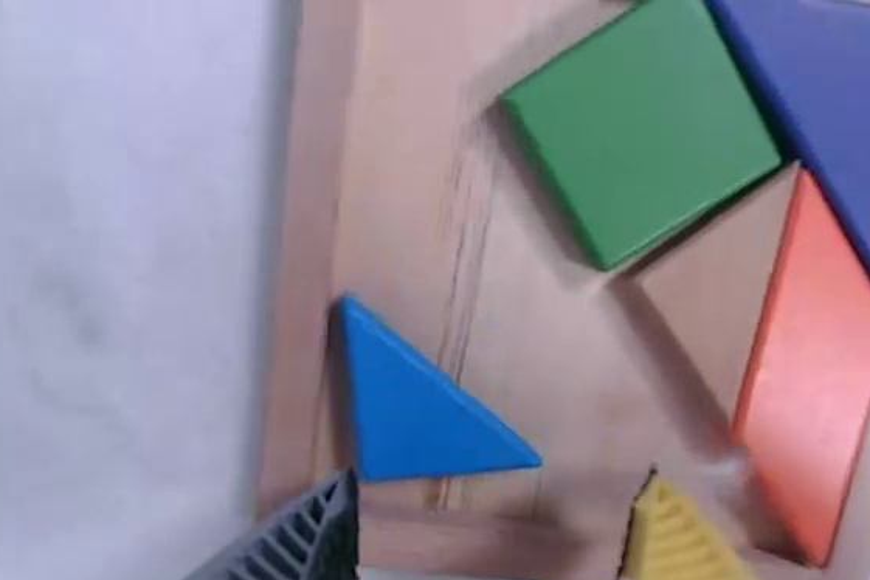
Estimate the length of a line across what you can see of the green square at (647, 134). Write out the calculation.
Actual size: about 3.5 cm
Edges: (586, 38), (700, 217)
Size in pixels = sqrt((700 - 586)^2 + (217 - 38)^2) = 212 px
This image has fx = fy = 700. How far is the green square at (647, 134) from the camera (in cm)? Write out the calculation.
Depth = focal length * actual size / size in pixels = 700 * 3.5 / 212 = 11.6 cm
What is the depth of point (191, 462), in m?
0.136
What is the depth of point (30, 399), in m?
0.132
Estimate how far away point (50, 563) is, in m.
0.139
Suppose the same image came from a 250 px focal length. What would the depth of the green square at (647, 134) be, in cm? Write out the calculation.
Depth = focal length * actual size / size in pixels = 250 * 3.5 / 212 = 4.1 cm
